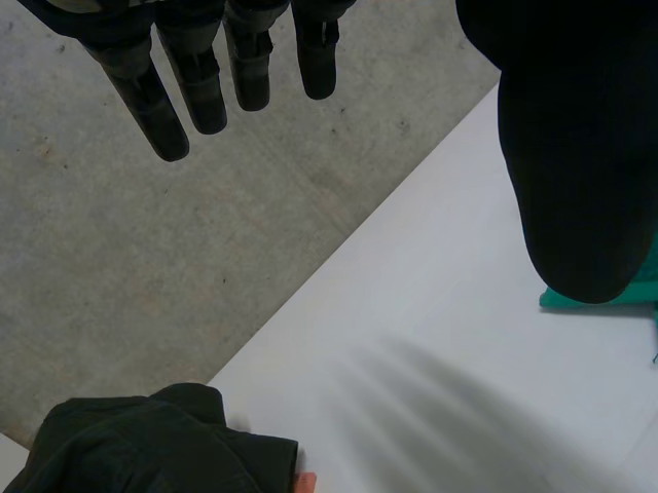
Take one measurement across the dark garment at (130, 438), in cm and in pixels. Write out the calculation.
True span: about 19.5 cm
Endpoints: (36, 438), (278, 438)
Apparent span = 278 - 36 = 242 px
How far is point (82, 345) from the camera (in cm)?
58.9
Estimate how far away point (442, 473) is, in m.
0.242
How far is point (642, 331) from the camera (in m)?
0.225
